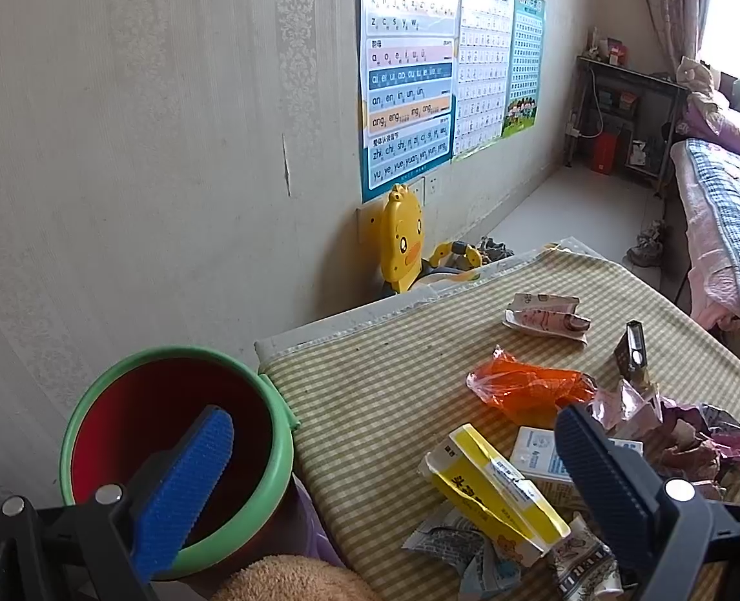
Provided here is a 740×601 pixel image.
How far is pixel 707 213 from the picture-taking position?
742mm

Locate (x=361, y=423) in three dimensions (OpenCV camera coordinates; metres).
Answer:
(-0.009, 0.114, 0.355)

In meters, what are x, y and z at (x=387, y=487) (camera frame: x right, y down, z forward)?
(0.012, 0.156, 0.305)

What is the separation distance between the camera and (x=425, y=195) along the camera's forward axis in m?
1.035

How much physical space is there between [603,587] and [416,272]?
2.825ft

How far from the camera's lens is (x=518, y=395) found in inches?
12.77

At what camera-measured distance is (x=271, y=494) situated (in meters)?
0.272

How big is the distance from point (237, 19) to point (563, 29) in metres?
1.805

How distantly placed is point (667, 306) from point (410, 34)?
28.73 inches

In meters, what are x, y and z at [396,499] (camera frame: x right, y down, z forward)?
(0.019, 0.162, 0.295)

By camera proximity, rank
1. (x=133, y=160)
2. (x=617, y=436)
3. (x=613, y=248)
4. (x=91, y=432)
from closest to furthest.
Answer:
1. (x=617, y=436)
2. (x=91, y=432)
3. (x=133, y=160)
4. (x=613, y=248)

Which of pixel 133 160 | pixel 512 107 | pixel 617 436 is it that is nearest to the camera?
pixel 617 436

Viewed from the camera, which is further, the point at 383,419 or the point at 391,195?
the point at 391,195

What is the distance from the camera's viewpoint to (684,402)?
1.106 ft

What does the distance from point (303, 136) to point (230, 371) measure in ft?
1.428

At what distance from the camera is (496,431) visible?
1.124 feet

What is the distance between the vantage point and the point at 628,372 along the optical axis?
0.343 meters

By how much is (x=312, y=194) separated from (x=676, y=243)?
57.79 inches

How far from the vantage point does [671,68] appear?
1.656m

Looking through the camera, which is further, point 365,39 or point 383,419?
point 365,39

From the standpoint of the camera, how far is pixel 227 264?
0.622 metres

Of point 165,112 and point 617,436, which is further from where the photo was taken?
point 165,112

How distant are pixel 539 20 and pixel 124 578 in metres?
1.804
